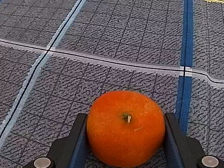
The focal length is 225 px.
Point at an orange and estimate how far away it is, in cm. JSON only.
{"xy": [126, 129], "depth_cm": 9.3}
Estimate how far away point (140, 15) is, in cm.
19.6
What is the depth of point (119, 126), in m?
0.09
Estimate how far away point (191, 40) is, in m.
0.17
